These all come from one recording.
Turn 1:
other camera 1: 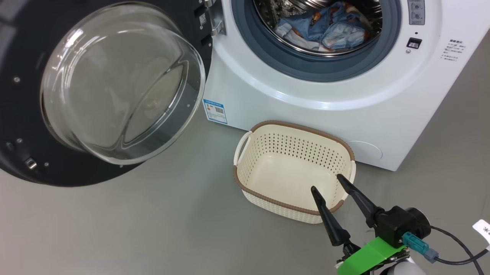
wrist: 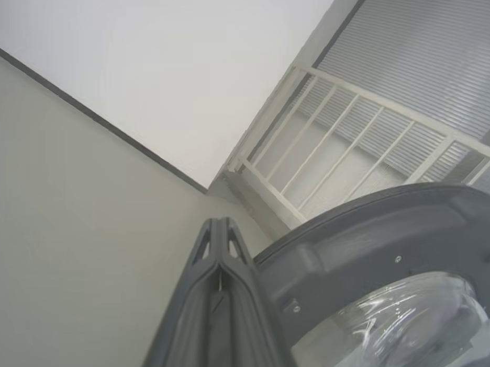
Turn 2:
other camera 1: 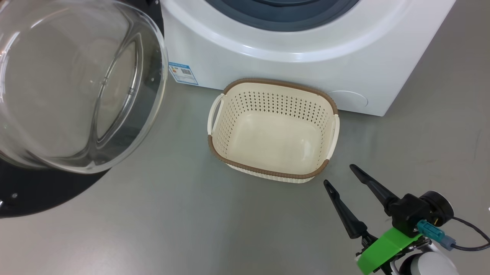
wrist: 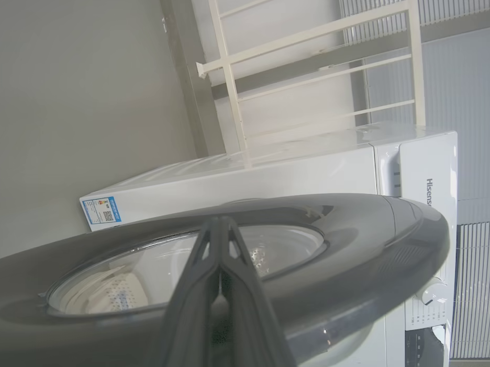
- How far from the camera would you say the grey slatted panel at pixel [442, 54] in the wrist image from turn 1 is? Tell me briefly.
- Somewhere near 1.156 m.
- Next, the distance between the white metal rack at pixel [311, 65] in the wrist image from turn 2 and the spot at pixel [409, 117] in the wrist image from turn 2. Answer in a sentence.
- That's roughly 0.434 m.
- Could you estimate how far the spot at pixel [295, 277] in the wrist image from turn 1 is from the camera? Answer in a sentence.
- I'd say 0.196 m.
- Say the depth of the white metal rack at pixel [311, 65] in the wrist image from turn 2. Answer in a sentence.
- The depth is 1.040 m.
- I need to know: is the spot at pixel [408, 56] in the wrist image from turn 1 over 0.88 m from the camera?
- Yep.
